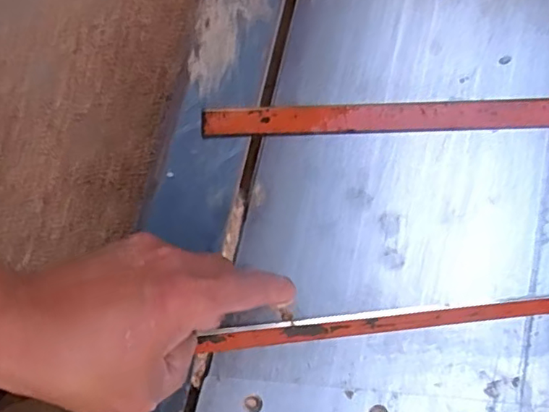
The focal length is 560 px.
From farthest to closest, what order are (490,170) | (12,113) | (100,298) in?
(12,113) > (490,170) > (100,298)

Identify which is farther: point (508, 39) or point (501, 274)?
point (508, 39)

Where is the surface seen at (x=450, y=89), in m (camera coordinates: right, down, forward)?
(0.127, -0.084, 0.407)

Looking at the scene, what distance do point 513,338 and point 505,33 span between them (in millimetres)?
222

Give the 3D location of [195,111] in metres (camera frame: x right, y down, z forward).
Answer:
(-0.057, -0.068, 0.410)

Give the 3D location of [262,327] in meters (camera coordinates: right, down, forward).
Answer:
(-0.008, 0.076, 0.350)

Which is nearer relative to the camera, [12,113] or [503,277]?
[503,277]

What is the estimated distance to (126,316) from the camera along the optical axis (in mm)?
269

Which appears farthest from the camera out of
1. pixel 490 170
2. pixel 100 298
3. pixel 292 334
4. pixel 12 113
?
pixel 12 113

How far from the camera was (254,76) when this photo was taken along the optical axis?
411mm

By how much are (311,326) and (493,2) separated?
27.8 centimetres

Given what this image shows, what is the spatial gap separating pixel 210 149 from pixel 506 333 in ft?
0.771

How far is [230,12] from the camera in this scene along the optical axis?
1.413ft

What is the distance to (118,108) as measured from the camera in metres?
1.300

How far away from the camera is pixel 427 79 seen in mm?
409

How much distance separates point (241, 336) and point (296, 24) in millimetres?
233

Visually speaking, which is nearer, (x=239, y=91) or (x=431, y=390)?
(x=431, y=390)

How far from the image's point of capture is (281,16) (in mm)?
426

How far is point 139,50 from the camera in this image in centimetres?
133.0

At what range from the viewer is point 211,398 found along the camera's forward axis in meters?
0.360

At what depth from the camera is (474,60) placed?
1.352ft

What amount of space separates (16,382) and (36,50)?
1255 mm

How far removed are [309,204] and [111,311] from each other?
163 mm
